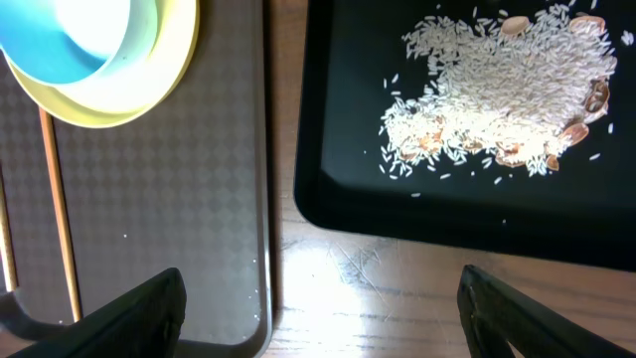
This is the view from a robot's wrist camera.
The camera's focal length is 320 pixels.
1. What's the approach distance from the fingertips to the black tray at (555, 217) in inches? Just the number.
4.8
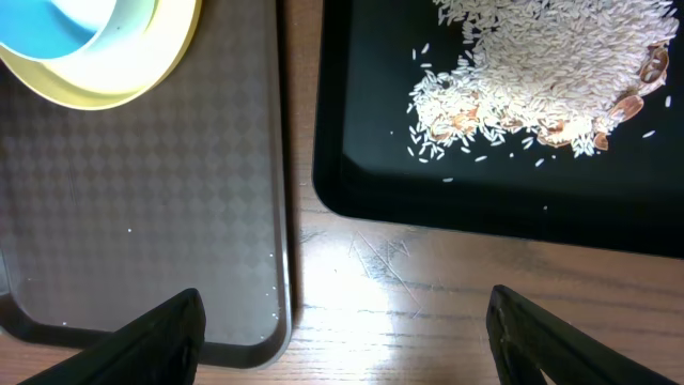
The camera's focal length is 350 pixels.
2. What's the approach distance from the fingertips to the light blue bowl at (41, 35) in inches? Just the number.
7.7
